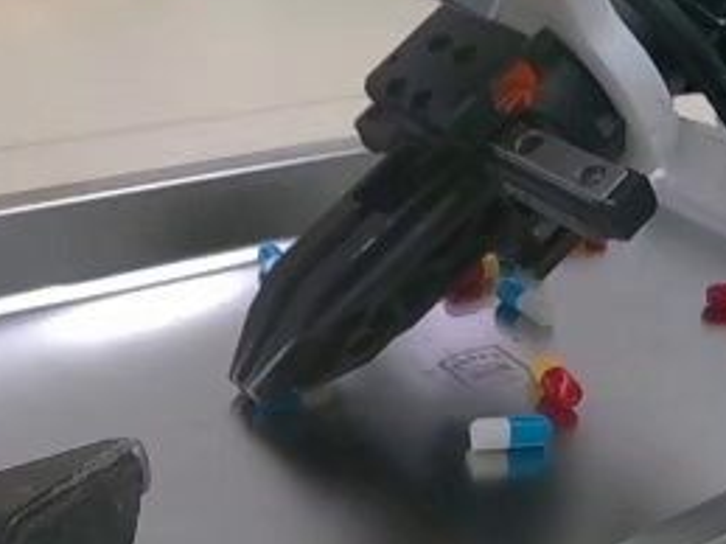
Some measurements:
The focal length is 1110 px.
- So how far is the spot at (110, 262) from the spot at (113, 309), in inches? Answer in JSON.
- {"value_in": 0.7}
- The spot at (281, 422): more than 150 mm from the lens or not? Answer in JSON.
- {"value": true}
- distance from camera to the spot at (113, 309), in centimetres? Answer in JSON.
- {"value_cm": 30.3}
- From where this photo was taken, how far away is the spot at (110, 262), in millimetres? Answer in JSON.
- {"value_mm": 317}
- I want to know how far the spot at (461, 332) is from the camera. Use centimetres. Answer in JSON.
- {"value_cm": 29.8}
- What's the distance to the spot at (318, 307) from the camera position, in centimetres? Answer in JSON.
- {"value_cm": 25.2}
